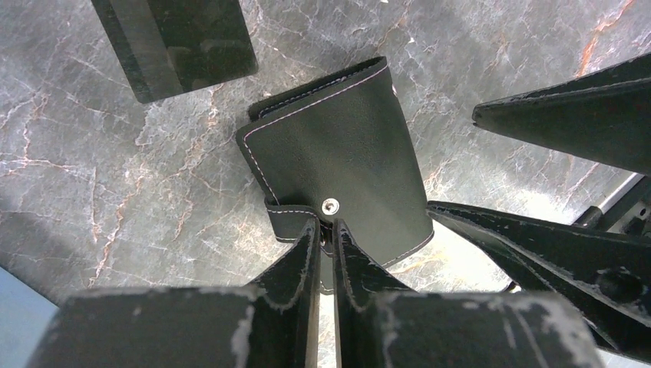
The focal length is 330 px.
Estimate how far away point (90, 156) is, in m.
0.142
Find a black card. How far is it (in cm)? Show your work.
Position in the image: (180, 40)
Opposite edges: (116, 52), (242, 17)
Size in the image = sqrt((242 - 116)**2 + (52 - 17)**2) = 131 px
Physical size ~ 5.3 cm
Distance = focal length * physical size / size in the image = 330 * 5.3 / 131 = 13.4 cm
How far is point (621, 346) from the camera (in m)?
0.103
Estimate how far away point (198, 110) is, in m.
0.149
